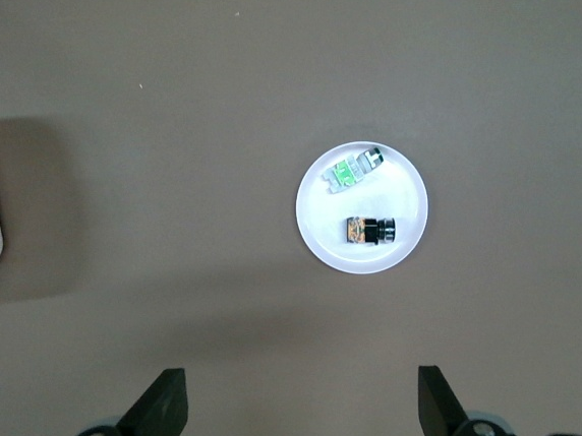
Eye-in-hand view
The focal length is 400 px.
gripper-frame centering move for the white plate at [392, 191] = Right 106 millimeters and up 70 millimeters
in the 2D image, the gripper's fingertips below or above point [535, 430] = Above
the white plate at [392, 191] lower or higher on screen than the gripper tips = Higher
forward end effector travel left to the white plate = 408 millimeters
